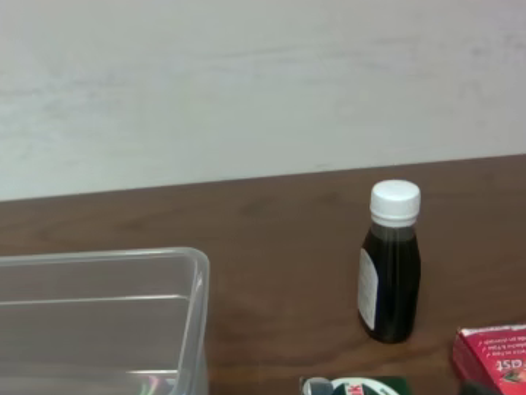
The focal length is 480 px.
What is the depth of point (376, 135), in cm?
57.5
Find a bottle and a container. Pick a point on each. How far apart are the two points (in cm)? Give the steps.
Bottle: pixel (389, 256), depth ≈ 30.6 cm
Container: pixel (70, 326), depth ≈ 33.2 cm
Offset across the image ≈ 21.9 cm
Depth offset = 33.2 - 30.6 = 2.6 cm
Distance = sqrt(offset across the image^2 + depth offset^2) = sqrt(21.9^2 + 2.6^2) = 22.1 cm
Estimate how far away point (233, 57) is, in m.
0.530
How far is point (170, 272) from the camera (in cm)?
30.3
